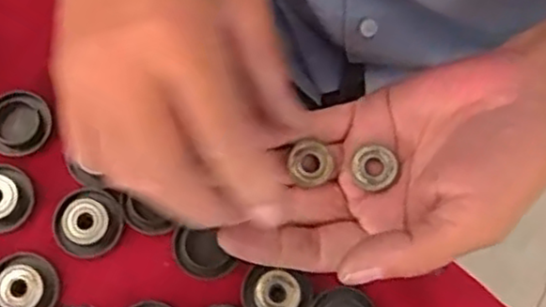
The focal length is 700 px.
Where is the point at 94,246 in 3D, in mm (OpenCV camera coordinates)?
(-86, 45, 332)

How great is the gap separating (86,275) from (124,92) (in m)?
0.116

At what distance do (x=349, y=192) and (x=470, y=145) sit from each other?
0.198 feet

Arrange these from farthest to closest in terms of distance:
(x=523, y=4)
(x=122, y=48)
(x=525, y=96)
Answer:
1. (x=523, y=4)
2. (x=525, y=96)
3. (x=122, y=48)

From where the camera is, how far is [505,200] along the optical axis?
0.938ft

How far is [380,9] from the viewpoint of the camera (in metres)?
0.429

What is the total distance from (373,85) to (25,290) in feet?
0.859

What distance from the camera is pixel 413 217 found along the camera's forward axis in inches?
12.09

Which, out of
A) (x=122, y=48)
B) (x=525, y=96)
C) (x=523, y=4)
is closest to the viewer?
(x=122, y=48)

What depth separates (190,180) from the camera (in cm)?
26.7

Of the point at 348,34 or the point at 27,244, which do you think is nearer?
the point at 27,244

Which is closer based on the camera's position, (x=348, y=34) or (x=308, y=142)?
(x=308, y=142)

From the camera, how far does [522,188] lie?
28.6cm

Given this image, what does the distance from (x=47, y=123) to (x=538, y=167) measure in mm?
227

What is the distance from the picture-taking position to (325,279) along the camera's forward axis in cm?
33.6

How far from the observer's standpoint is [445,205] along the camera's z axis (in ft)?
0.956

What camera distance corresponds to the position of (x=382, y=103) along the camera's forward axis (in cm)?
32.8

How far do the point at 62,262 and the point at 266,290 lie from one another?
3.86 inches

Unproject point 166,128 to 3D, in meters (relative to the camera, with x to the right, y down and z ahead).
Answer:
(-0.039, -0.009, 0.256)

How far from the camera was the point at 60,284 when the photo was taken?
326 mm

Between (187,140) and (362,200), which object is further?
(362,200)

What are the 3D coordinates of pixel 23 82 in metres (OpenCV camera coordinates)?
(-0.128, -0.037, 0.349)

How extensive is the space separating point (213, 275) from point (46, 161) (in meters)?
0.100
